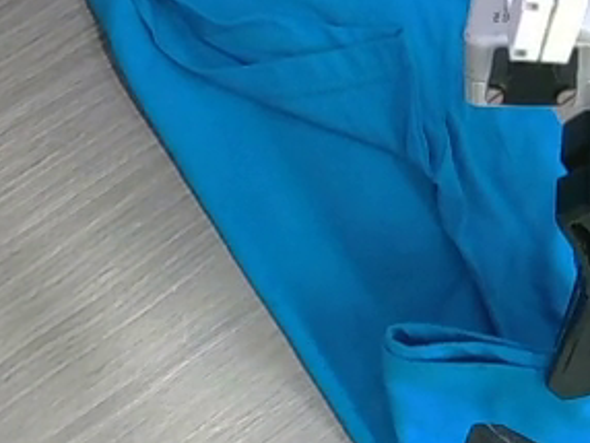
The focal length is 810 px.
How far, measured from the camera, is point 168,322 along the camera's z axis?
41.9cm

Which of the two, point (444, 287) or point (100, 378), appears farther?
point (444, 287)

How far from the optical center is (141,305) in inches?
16.37

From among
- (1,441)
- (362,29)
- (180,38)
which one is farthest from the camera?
(362,29)

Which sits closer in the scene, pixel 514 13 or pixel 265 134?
pixel 514 13

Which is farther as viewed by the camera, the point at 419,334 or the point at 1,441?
the point at 419,334

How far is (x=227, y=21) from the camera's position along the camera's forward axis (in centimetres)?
42.8

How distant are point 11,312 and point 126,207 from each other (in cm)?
7.9

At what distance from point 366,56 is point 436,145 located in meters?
0.062

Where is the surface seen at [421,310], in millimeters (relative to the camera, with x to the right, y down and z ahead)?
(71, 51, 457)

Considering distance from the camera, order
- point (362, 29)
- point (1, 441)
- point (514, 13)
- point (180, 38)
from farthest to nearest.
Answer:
point (362, 29) > point (180, 38) > point (1, 441) > point (514, 13)

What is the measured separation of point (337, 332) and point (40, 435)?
0.166 meters

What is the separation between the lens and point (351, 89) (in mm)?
448

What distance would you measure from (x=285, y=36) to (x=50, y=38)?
0.119 metres

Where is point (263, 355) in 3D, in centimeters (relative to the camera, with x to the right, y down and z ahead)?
(-1.8, 7.3, 43.4)

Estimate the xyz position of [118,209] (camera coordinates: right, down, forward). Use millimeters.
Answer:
(-91, -6, 416)

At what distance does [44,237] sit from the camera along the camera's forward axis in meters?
0.403

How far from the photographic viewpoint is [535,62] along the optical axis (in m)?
0.229

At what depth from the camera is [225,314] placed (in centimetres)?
42.9

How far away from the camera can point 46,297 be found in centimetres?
40.1

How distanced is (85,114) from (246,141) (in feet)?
0.275

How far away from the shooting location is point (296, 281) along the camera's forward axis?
0.437m

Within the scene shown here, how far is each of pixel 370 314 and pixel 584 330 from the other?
15.4 centimetres
